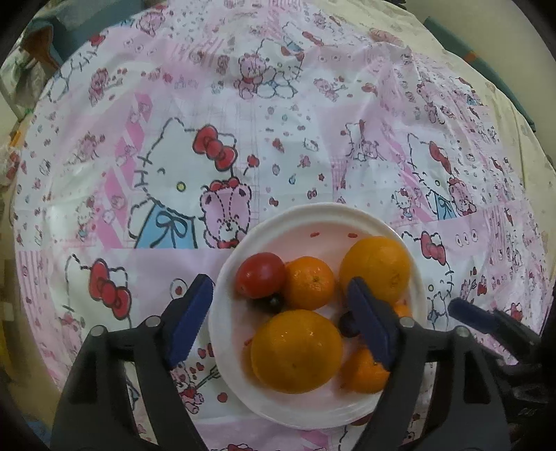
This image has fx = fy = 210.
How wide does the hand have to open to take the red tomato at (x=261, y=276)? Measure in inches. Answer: 1.4 in
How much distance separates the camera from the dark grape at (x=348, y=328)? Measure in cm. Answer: 15.8 cm
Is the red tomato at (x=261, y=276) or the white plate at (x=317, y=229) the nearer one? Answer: The red tomato
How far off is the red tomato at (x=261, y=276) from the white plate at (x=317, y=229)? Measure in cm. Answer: 7.1 cm
